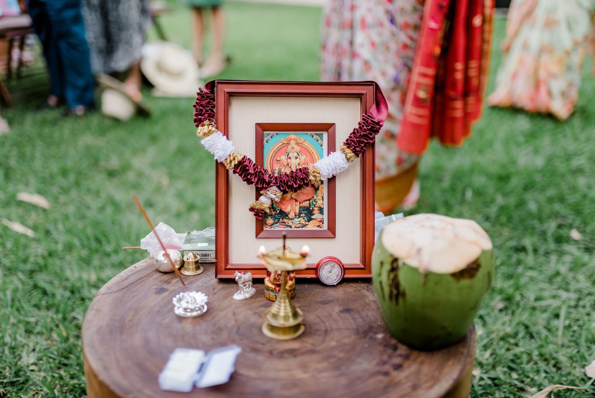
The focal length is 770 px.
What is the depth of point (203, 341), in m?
0.97
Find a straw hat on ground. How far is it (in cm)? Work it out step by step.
Pixel: (170, 70)
Edges: (144, 46), (196, 93)
Size in the image = √((196 − 144)² + (93 − 46)²) = 70 px
Actual size ≈ 29.2 cm
Distance = focal length × actual size / size in the image = 770 × 29.2 / 70 = 321.2 cm
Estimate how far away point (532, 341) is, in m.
1.44
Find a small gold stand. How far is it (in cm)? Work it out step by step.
Pixel: (283, 306)
Edges: (283, 234), (283, 340)
Size in the image = 340 − 234 = 106 px
Actual size ≈ 13.2 cm
Distance = focal length × actual size / size in the image = 770 × 13.2 / 106 = 95.9 cm
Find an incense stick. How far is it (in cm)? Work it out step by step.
Pixel: (159, 240)
Edges: (133, 194), (187, 291)
Size in the image = √((187 − 133)² + (291 − 194)²) = 111 px
Actual size ≈ 15.2 cm
Distance = focal length × actual size / size in the image = 770 × 15.2 / 111 = 105.4 cm
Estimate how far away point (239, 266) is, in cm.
108.9
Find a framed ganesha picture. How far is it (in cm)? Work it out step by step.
Pixel: (293, 171)
Edges: (282, 82), (305, 275)
Size in the image = √((305 − 282)² + (275 − 82)²) = 194 px
Actual size ≈ 27.3 cm
Distance = focal length × actual size / size in the image = 770 × 27.3 / 194 = 108.4 cm
